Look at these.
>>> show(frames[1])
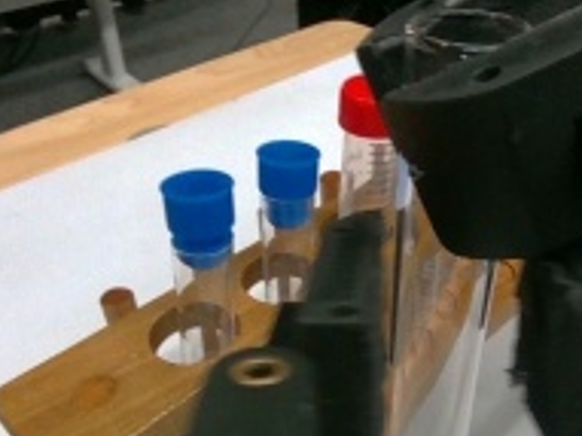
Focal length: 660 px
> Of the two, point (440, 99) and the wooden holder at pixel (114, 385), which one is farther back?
the wooden holder at pixel (114, 385)
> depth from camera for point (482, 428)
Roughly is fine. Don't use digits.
twenty-four centimetres
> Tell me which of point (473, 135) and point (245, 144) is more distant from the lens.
point (245, 144)
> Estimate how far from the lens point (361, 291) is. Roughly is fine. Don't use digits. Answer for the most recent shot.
eight centimetres
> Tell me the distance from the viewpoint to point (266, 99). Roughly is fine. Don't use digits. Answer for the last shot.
forty-six centimetres
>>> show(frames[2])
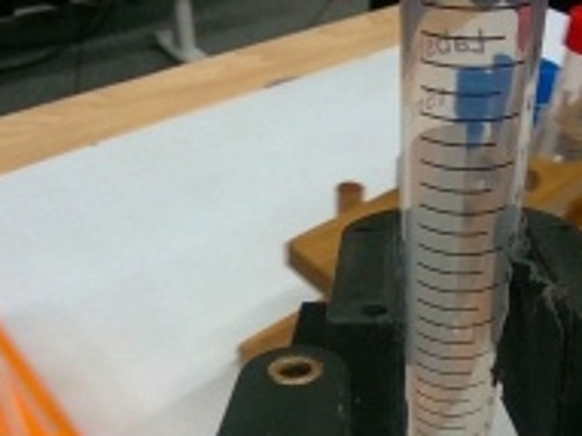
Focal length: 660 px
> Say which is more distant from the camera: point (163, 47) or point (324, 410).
point (163, 47)
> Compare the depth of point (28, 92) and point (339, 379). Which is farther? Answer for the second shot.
point (28, 92)
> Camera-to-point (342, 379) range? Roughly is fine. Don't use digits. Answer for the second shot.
seven centimetres
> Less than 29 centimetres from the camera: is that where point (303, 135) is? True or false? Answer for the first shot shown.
false
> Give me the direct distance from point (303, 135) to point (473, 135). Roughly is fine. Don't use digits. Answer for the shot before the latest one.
thirty-five centimetres
